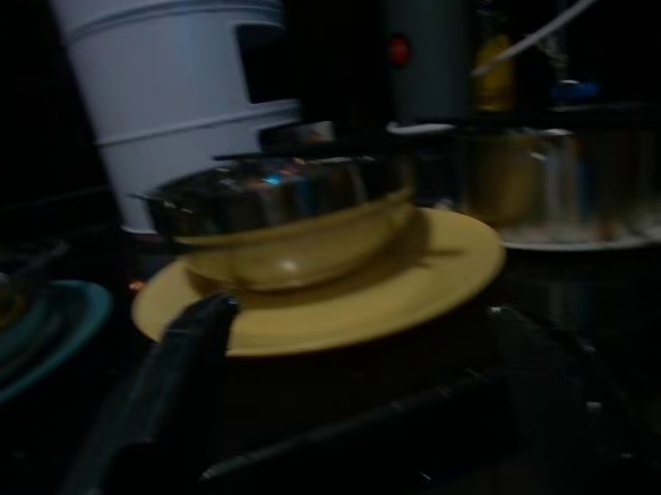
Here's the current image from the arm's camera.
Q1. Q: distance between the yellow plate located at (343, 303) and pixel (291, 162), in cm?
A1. 8.7 centimetres

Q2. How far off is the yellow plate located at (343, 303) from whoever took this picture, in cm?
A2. 24.4 centimetres

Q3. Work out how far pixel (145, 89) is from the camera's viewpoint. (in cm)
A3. 43.9 centimetres

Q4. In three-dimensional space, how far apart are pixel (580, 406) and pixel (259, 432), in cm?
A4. 12.5 centimetres

